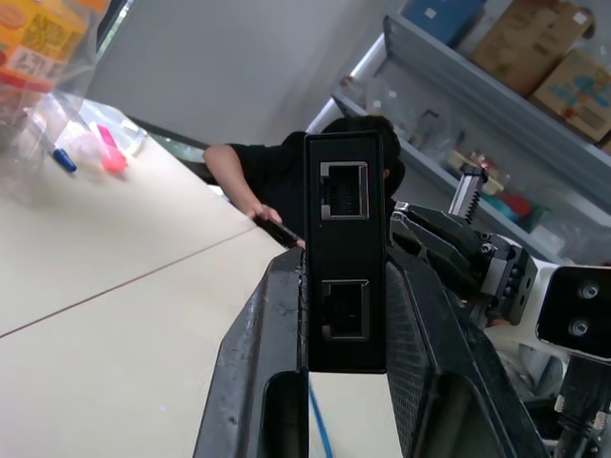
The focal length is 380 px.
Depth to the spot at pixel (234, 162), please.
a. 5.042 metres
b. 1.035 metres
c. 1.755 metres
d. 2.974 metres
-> b
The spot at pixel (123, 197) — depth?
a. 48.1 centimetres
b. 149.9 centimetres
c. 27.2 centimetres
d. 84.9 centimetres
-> a
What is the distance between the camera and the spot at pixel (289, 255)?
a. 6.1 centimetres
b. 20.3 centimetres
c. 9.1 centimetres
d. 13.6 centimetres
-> c
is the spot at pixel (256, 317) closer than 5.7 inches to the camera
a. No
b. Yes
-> b
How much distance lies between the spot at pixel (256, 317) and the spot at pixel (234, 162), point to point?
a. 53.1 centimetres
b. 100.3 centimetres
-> b
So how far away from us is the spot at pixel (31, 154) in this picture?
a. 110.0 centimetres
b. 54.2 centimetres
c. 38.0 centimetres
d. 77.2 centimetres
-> c
